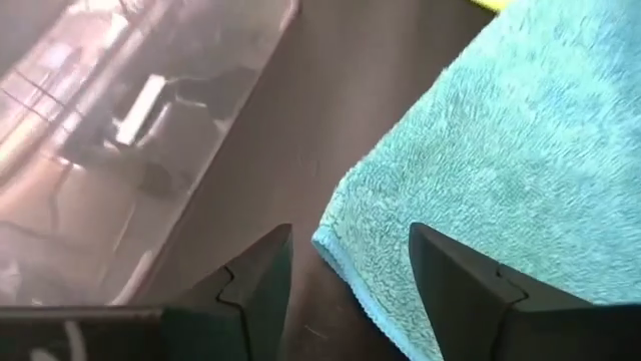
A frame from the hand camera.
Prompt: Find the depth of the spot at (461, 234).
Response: ~5.7 in

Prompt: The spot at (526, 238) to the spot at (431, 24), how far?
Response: ~5.2 in

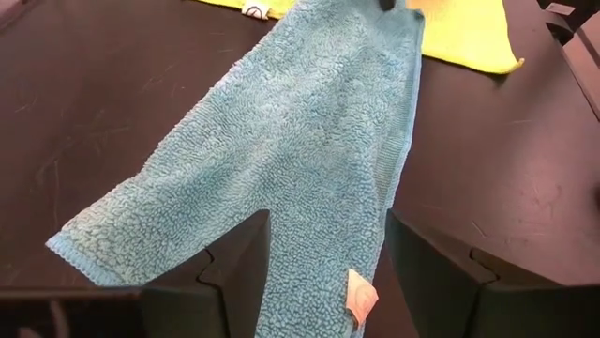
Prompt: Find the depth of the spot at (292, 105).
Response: ~7.9 in

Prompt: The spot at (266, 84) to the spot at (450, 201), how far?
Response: ~5.7 in

